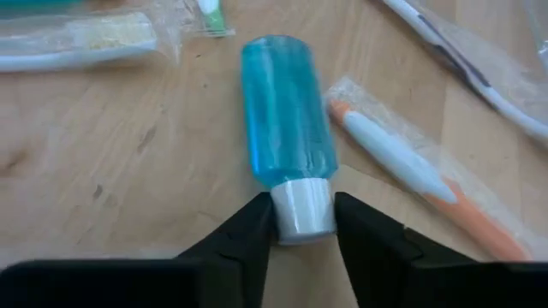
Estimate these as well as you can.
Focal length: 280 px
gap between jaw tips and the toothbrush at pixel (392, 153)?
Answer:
My estimate: 55 mm.
